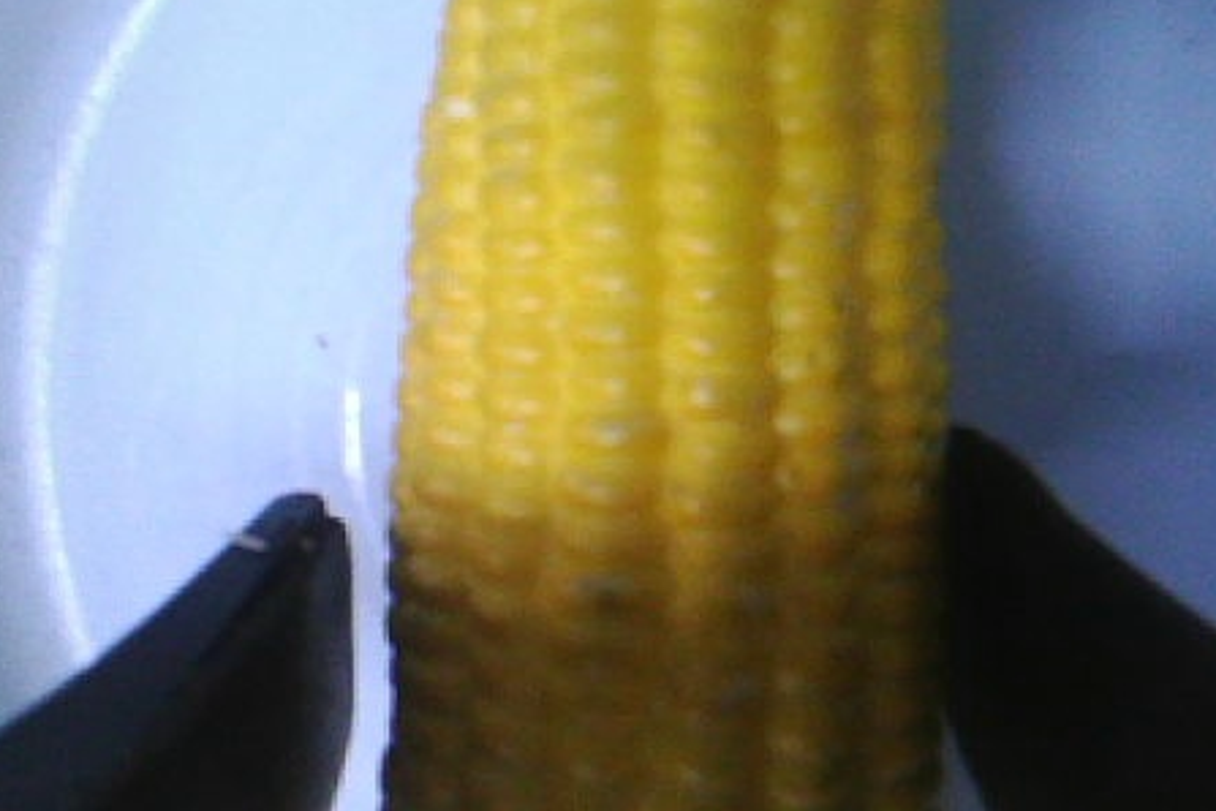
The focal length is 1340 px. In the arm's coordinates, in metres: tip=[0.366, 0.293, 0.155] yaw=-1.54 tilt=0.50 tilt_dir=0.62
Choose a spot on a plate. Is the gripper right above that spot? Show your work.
Plate: at (118, 295)
Where the gripper would land: (659, 583)
Offset right in the image: about -0.074 m
Offset up in the image: about 0.026 m
Image right, in the arm's axes = (cos(yaw), sin(yaw)) = (cos(-1.54), sin(-1.54)) = (0.031, -1.000)
Image up, in the arm's axes = (-sin(yaw), cos(yaw)) = (1.000, 0.031)
Move = offset right * image right + offset up * image up = -0.074 * (0.031, -1.000) + 0.026 * (1.000, 0.031) = (0.024, 0.075) m
Target = tip + move = (0.366, 0.293) + (0.024, 0.075) = (0.390, 0.368) m
Distance to move = sqrt(0.024^2 + 0.075^2) = 0.079 m
Lined up (within 0.02 m)? 0.079 >= 0.02, so no
